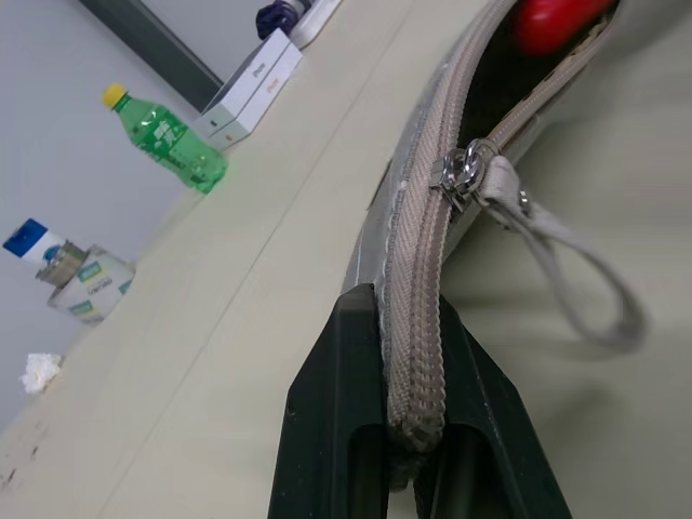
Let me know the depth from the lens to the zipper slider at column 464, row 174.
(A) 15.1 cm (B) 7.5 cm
(B) 7.5 cm
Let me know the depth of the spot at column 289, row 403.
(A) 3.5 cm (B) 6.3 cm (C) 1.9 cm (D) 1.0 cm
(B) 6.3 cm
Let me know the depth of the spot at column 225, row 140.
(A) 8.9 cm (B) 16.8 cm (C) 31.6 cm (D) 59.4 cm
(D) 59.4 cm
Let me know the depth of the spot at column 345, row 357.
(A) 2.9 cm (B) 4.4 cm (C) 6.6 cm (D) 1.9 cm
(C) 6.6 cm
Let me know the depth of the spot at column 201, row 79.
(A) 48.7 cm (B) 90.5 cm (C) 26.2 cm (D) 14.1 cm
(B) 90.5 cm
